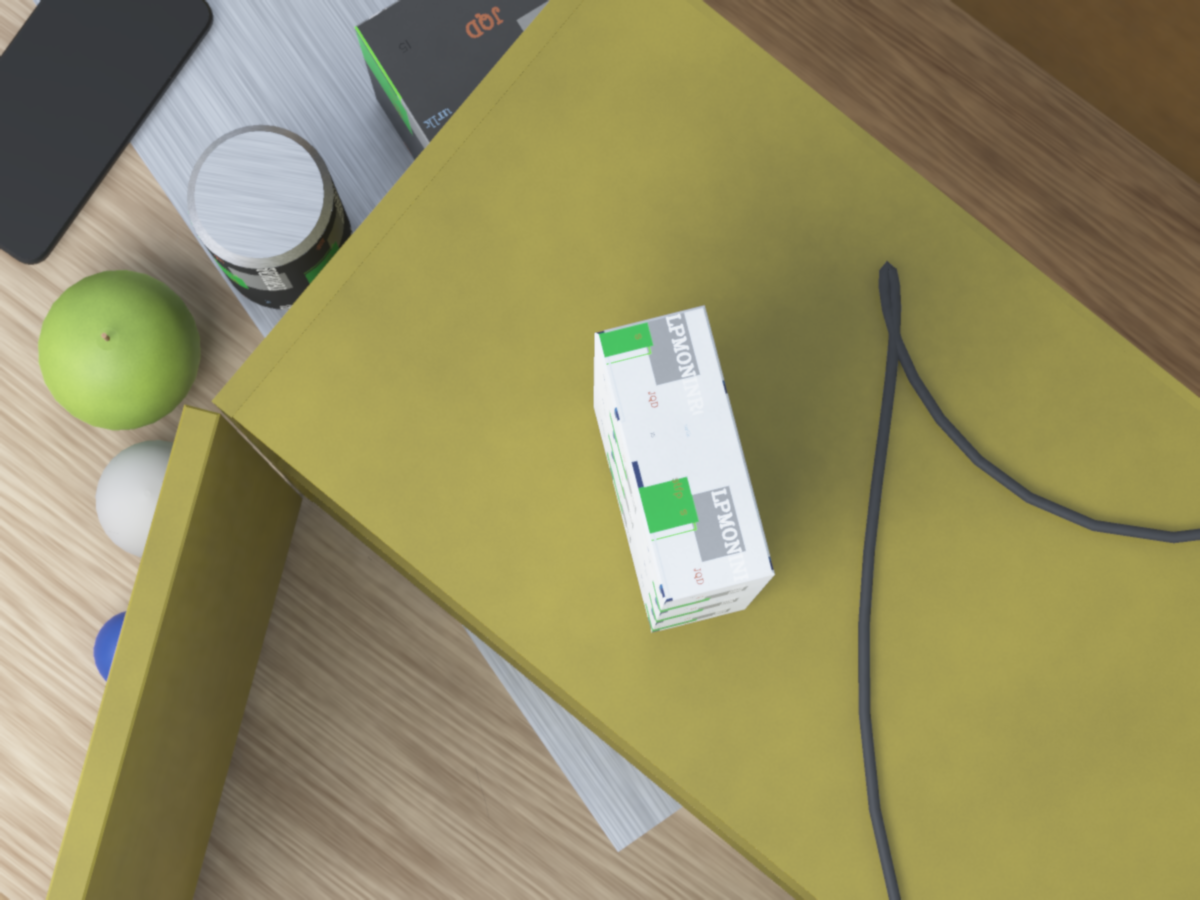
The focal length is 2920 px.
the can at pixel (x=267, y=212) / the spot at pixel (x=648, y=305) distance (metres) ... 0.27
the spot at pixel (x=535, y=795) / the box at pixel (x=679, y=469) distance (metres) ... 0.52
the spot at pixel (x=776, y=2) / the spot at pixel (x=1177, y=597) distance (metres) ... 1.29
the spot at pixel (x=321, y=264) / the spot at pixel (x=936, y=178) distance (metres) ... 1.02
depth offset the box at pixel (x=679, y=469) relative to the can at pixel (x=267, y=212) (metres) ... -0.39
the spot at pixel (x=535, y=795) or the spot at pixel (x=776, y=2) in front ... spot at pixel (x=535, y=795)
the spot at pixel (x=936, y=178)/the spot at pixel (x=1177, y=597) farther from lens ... spot at pixel (x=936, y=178)
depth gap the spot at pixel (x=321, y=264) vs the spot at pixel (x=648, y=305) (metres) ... 0.26
